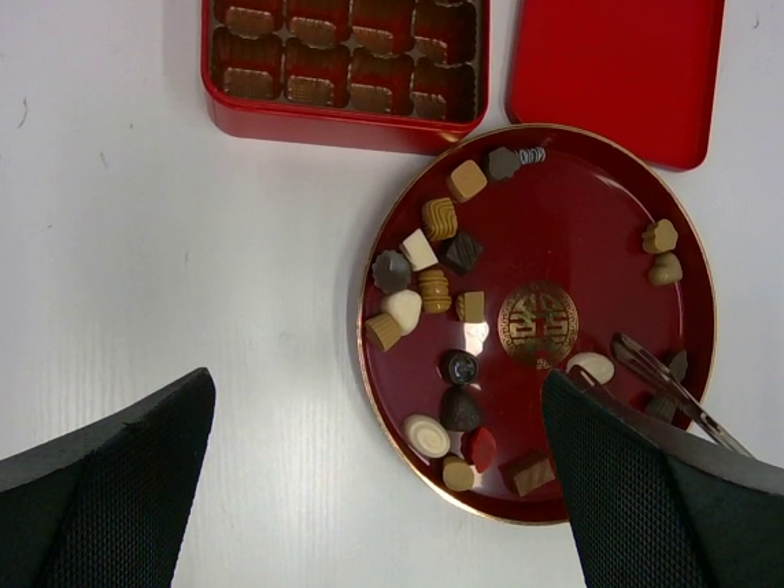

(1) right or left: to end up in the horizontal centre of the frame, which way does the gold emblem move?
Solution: Left.
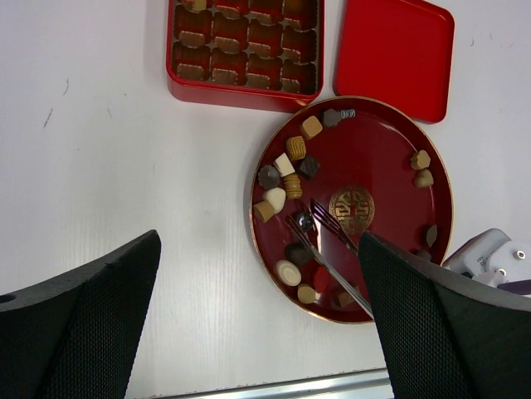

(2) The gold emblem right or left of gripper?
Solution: Right.
